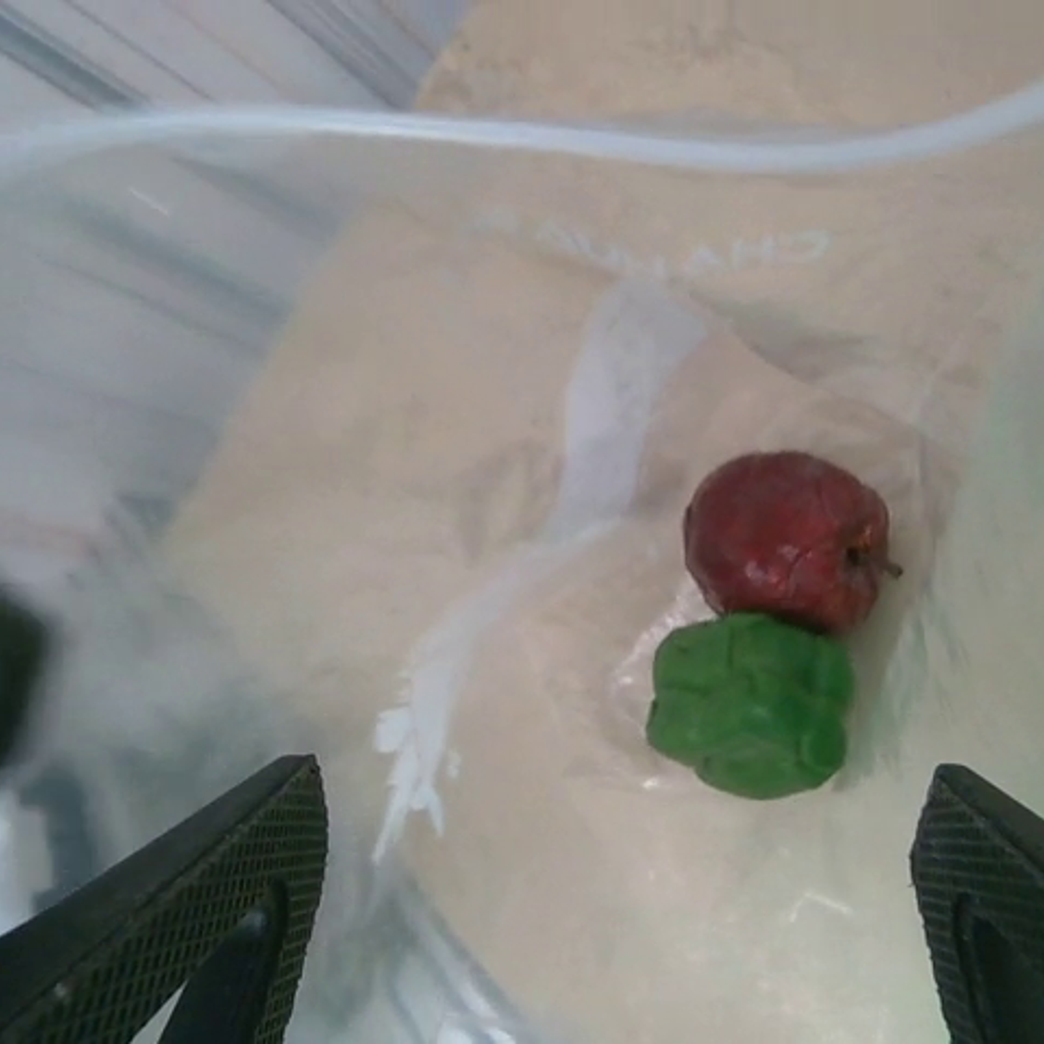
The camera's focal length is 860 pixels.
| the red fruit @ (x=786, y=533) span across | 7.8 centimeters. |
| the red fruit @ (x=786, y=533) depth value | 31.1 centimeters. |
